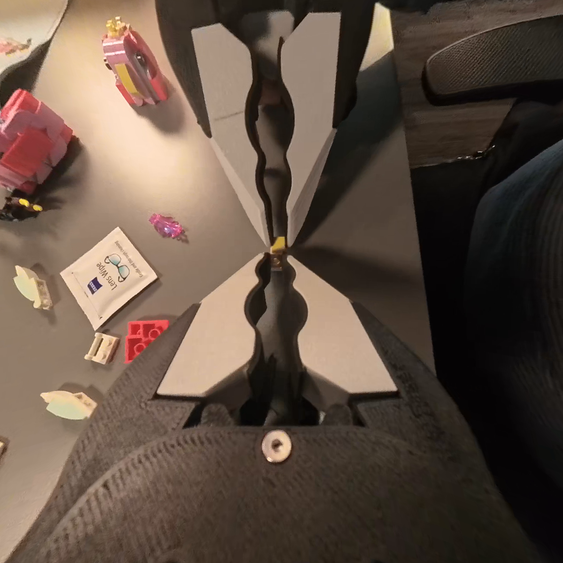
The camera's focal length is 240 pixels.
Taking depth into account, the spot at 201,228 and the spot at 440,547 are 17.2 centimetres apart.
The distance from the camera to the spot at 315,452 is 4.9 centimetres.
From the viewpoint of this photo, the spot at 547,392 is 15.5 centimetres away.
The spot at 266,515 lies at roughly 4.1 centimetres from the camera.
